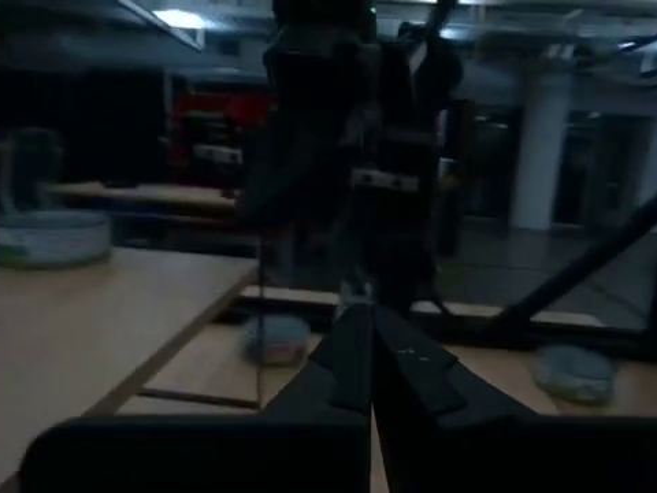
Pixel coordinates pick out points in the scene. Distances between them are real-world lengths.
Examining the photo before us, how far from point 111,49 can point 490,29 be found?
3.560 m

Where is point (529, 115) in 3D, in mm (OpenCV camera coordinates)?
(2002, -1305, 4385)

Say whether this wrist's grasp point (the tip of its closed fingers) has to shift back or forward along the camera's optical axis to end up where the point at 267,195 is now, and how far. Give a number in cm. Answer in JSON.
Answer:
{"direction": "forward", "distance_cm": 15.7}

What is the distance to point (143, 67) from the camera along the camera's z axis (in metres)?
3.835

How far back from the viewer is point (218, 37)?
415.3cm

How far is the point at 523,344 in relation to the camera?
0.600 m

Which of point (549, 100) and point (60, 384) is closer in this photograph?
point (60, 384)

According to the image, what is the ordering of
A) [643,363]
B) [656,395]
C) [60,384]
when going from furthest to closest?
[643,363] > [656,395] > [60,384]

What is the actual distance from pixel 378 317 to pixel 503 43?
5.028 metres

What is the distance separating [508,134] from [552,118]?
45.0cm

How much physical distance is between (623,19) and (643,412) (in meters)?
5.042

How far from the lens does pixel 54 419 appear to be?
0.523 ft

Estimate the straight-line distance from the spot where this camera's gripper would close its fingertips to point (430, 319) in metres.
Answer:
0.551

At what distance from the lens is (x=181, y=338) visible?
0.243m

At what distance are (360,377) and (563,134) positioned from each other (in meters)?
5.011

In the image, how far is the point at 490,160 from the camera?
4.459m

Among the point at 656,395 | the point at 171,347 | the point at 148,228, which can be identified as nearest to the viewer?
the point at 171,347

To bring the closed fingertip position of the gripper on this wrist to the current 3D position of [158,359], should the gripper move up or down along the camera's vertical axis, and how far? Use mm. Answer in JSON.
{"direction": "down", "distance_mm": 36}

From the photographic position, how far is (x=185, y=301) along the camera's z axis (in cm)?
28.8

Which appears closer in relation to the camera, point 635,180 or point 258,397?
point 258,397

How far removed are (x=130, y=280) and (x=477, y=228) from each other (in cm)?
457.2

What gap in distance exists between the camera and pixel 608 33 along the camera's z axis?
420.8 cm

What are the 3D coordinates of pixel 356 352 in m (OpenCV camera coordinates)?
(0.005, 0.018, 0.077)

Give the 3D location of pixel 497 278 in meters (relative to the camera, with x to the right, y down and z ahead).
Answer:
(1.349, 0.258, 3.510)

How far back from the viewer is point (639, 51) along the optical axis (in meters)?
4.189

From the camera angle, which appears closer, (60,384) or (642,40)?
(60,384)

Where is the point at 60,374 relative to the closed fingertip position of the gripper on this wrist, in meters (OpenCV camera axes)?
(-0.127, 0.035, 0.081)
